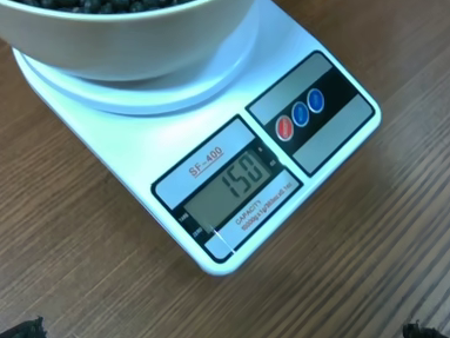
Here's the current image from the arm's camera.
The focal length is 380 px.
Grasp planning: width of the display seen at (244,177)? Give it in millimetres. 20mm.
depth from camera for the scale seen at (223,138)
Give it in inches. 8.4in.
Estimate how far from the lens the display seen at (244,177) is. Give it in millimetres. 212mm.
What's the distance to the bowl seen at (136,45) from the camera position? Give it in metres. 0.148m.
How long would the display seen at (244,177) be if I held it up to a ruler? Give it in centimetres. 5.0cm.
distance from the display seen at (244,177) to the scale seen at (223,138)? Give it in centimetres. 2.5cm.
